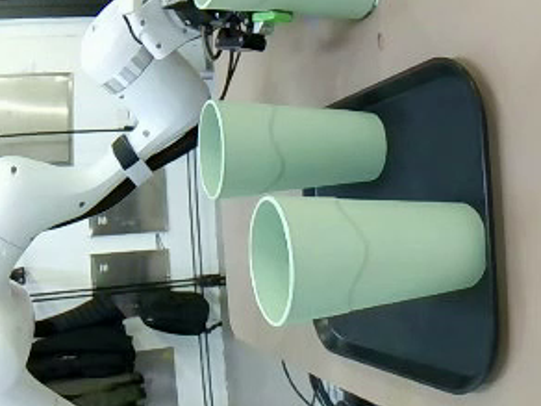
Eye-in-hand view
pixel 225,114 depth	0.55 m
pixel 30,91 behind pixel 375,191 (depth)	3.42 m
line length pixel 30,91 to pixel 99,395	1.93 m
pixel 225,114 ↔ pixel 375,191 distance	0.17 m
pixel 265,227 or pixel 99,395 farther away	Pixel 99,395
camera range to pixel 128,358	3.92 m
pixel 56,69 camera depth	4.11 m
